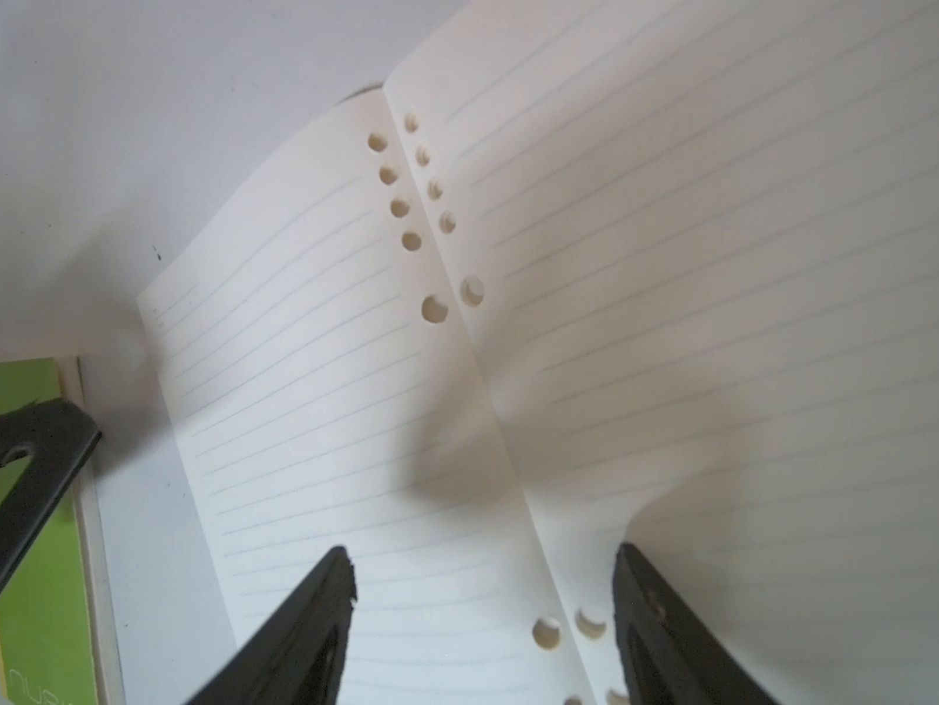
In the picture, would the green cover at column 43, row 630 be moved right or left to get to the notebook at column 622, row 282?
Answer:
right
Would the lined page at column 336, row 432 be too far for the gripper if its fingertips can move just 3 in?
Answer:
no
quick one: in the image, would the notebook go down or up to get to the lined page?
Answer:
down
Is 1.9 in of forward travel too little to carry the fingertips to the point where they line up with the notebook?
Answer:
no
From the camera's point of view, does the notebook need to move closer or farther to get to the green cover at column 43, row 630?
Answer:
farther
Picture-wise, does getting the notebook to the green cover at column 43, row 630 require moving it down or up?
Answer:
down
